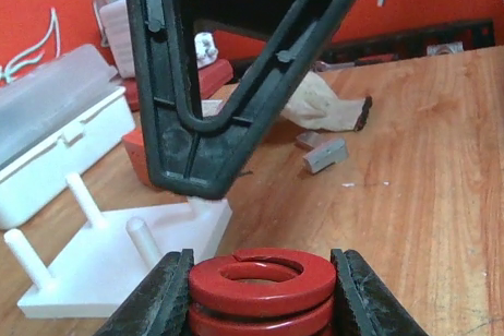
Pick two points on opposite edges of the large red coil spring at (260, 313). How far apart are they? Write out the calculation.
Physical span ~ 2.7 cm
Endpoints: (189, 313), (332, 313)
Apparent span = 332 - 189 = 143 px
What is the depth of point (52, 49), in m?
0.769
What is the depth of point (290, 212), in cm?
37.6
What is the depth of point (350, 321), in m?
0.069
